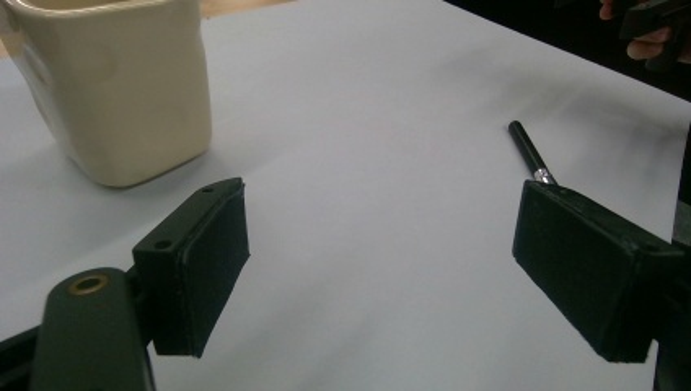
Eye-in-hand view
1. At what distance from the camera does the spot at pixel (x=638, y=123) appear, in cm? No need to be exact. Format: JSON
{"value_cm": 40}
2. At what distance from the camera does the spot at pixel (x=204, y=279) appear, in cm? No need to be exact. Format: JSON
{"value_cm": 7}
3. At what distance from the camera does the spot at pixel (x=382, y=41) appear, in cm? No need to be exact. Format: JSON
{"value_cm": 45}
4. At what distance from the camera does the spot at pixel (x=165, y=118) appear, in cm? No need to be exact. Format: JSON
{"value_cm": 21}
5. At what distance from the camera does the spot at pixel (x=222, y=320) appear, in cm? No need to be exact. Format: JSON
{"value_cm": 18}
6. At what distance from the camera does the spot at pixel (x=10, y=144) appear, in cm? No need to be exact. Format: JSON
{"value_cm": 23}
